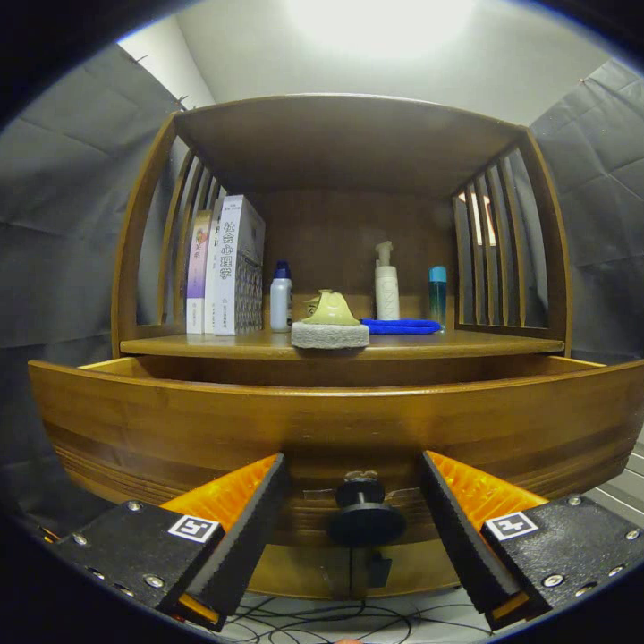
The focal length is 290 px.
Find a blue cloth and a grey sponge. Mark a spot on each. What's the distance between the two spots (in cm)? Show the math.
Blue cloth: at (384, 327), depth ≈ 45.0 cm
Grey sponge: at (312, 336), depth ≈ 25.1 cm
Difference across the image ≈ 8.6 cm
Depth difference = 45.0 - 25.1 = 19.9 cm
Total distance = √(difference across the image² + depth difference²) = √(8.6² + 19.9²) = 21.7 cm
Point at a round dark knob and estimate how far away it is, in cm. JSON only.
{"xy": [368, 524], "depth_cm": 10.4}
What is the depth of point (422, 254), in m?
0.615
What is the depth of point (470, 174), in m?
0.469
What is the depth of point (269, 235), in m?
0.584
